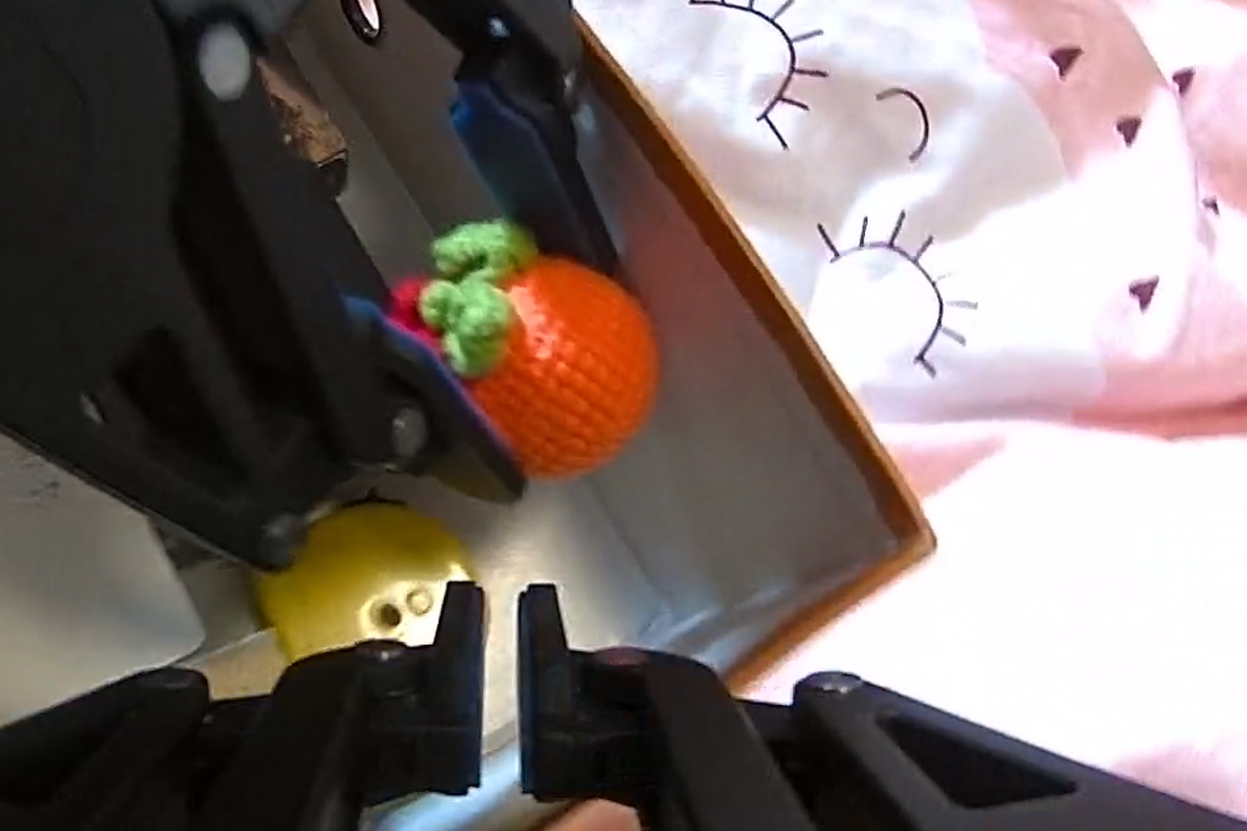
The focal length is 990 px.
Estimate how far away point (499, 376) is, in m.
0.170
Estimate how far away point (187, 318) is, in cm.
9.8
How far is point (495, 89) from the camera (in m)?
0.151
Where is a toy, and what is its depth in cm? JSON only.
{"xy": [548, 345], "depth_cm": 16.9}
